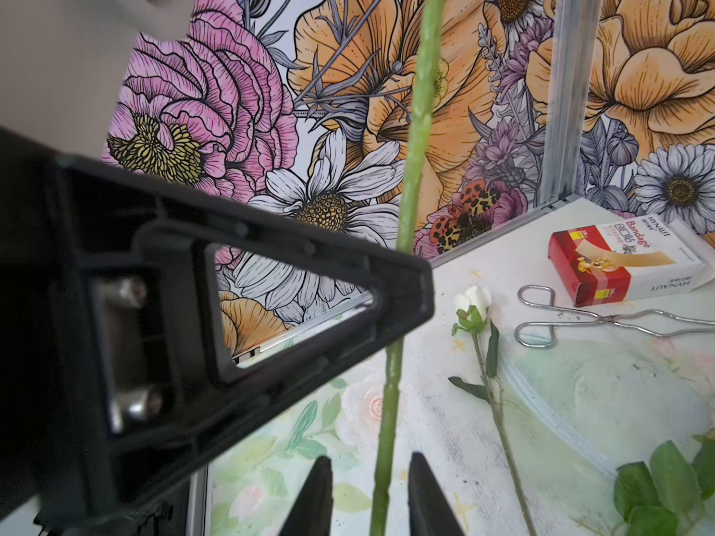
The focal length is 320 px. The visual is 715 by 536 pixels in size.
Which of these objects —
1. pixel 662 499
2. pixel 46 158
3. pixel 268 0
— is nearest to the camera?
pixel 46 158

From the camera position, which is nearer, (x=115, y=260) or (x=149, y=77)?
(x=115, y=260)

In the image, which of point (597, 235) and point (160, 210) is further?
point (597, 235)

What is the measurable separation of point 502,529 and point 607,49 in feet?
1.887

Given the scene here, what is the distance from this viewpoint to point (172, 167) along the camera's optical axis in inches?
16.79

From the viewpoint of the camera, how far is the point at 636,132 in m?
0.453

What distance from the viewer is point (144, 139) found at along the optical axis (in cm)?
40.4

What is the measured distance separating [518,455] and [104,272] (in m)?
0.386

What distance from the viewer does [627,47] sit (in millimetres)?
425

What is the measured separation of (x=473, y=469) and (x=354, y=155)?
405mm

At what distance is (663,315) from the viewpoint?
37.7cm

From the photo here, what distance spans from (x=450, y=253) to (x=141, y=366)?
1.817ft

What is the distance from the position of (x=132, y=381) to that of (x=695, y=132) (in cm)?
58.8

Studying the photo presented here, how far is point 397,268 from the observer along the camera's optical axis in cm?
8.5

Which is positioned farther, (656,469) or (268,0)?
(268,0)

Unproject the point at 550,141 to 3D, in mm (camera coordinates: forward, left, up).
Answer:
(558, -336, 204)

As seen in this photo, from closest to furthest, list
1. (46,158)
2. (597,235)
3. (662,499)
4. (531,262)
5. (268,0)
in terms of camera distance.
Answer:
(46,158) → (662,499) → (268,0) → (597,235) → (531,262)

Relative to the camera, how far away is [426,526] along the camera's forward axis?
0.063m

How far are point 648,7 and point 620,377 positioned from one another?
1.344 ft

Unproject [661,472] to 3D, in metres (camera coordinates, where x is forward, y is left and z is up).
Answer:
(0.251, -0.252, -0.158)

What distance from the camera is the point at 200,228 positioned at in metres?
0.072

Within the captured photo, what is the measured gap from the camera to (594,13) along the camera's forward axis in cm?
44.4

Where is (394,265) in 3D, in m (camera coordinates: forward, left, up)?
(0.085, -0.010, 0.000)
